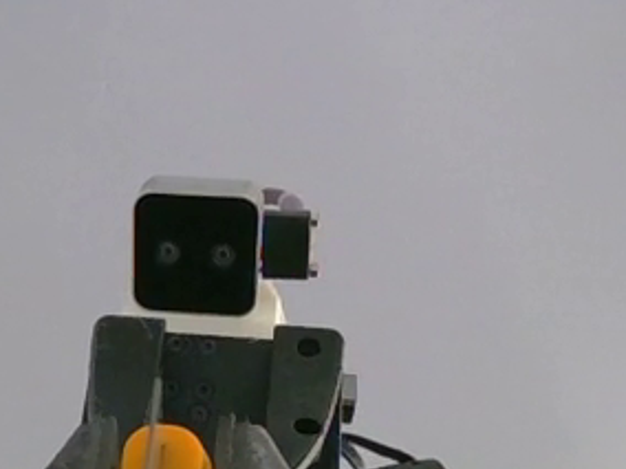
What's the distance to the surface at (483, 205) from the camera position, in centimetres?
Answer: ~87.1 centimetres
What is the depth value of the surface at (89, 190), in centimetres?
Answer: ~80.0 centimetres
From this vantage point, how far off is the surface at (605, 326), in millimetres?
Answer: ~883 millimetres
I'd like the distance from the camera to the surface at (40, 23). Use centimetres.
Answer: ~80.6 centimetres
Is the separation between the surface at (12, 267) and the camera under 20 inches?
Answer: no
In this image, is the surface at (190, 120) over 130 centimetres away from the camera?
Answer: no
